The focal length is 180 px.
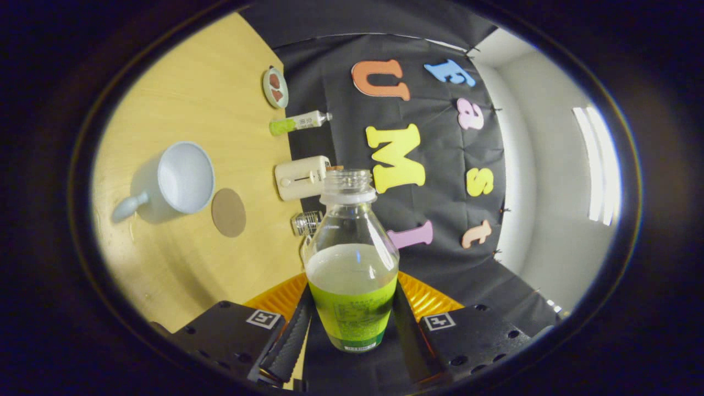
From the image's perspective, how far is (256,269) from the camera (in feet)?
1.117

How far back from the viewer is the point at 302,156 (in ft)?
2.432

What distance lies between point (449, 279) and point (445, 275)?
0.155 feet

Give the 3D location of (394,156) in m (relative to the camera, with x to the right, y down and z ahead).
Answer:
(0.175, -0.245, 0.801)

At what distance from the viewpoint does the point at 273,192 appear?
521 millimetres

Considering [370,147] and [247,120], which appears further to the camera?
[370,147]

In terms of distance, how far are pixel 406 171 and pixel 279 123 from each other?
0.616 metres

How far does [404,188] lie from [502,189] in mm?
827

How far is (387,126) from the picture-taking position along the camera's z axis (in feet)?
2.488

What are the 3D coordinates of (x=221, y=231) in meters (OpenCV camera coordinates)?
(-0.258, 0.066, 0.258)

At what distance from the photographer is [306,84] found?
0.635 metres

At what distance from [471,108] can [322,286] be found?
4.050 feet

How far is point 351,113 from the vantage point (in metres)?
0.718

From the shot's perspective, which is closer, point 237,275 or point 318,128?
point 237,275

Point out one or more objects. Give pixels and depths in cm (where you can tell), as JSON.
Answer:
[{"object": "uncapped bottle", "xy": [352, 264], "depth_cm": 9.5}, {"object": "cup", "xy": [184, 177]}, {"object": "table", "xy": [209, 71]}]

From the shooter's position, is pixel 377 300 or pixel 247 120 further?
pixel 247 120

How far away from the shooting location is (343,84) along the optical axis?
2.190 feet

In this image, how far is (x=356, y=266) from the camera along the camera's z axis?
0.094 meters
